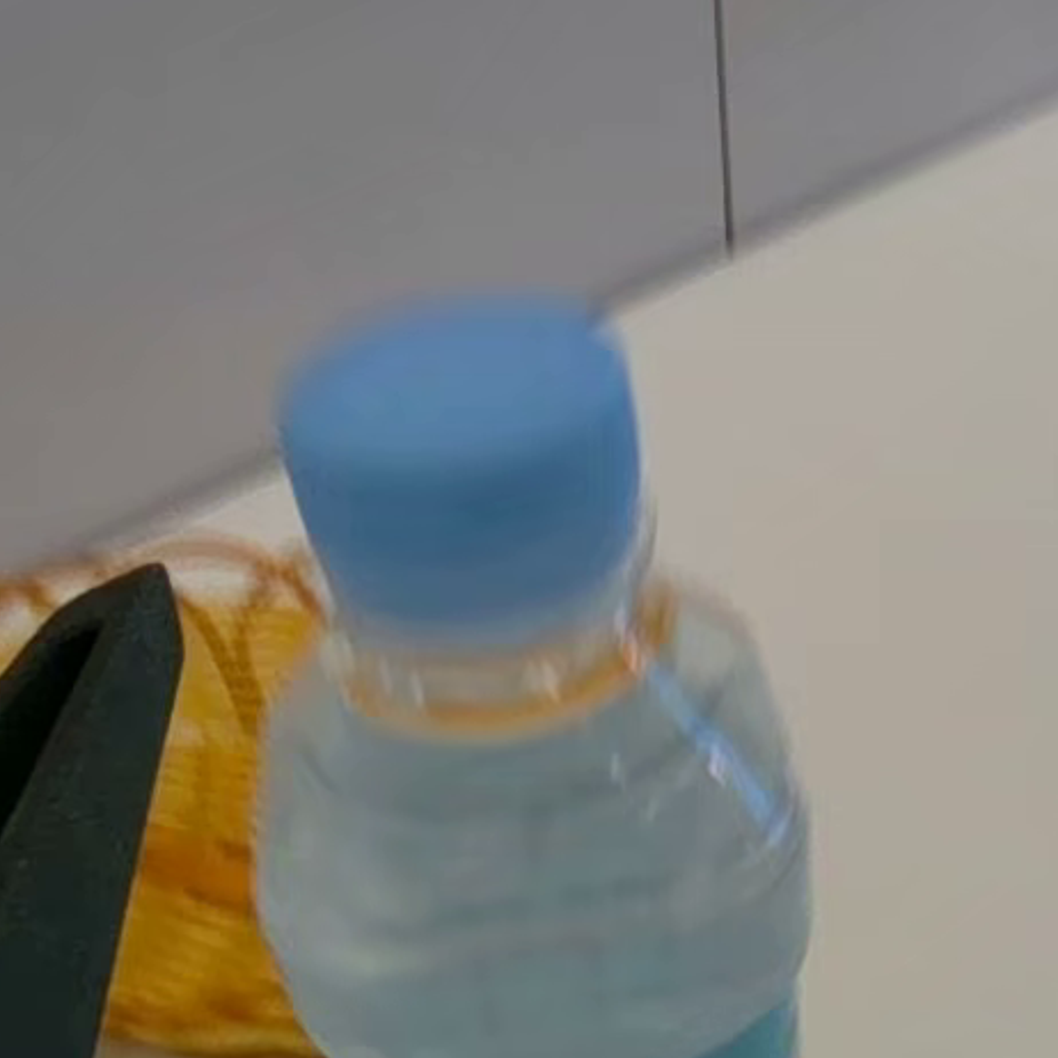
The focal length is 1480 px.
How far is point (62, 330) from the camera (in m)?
0.404
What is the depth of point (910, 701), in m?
0.356
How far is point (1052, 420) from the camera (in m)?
0.445
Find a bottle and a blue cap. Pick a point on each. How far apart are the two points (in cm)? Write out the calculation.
Bottle: at (530, 802), depth ≈ 13.9 cm
Blue cap: at (459, 417), depth ≈ 12.5 cm
Offset across the image ≈ 3.4 cm
Depth offset = 13.9 - 12.5 = 1.4 cm
Distance = √(offset across the image² + depth offset²) = √(3.4² + 1.4²) = 3.7 cm
